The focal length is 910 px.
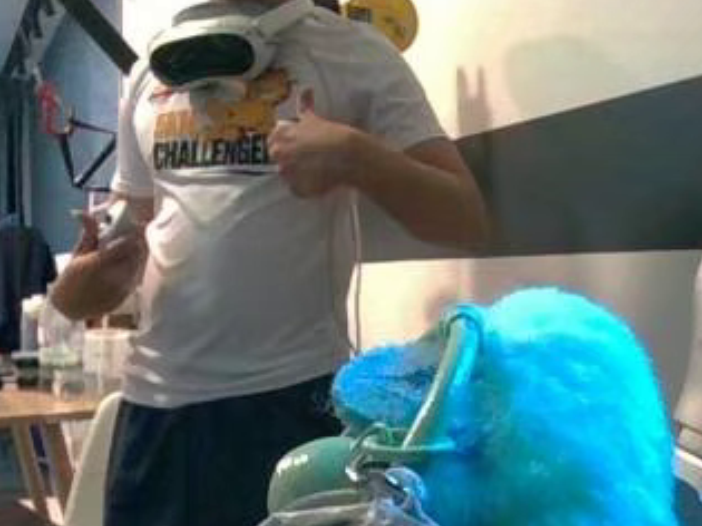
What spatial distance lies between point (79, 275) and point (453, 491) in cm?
107.7

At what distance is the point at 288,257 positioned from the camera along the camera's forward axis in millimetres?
1075

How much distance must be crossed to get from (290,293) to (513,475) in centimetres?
100.3

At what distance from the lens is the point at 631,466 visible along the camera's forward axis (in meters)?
0.082

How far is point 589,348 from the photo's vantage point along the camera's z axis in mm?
91

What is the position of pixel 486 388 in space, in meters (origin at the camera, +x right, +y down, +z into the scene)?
(0.013, 0.012, 0.087)

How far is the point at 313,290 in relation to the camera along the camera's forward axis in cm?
108.7

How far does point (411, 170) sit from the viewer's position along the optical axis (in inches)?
39.72

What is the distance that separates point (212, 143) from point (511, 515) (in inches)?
40.25

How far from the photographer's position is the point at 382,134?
1.072 meters

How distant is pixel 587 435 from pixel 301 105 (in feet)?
3.310

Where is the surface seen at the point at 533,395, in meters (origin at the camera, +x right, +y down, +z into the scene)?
(0.017, 0.013, 0.085)

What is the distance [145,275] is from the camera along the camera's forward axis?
111.3 cm

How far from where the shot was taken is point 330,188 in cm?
100.0

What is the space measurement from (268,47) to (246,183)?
0.527 ft

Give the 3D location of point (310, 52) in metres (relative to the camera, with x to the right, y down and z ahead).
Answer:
(-0.046, -0.247, 1.082)

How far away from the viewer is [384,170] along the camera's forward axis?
3.272 ft
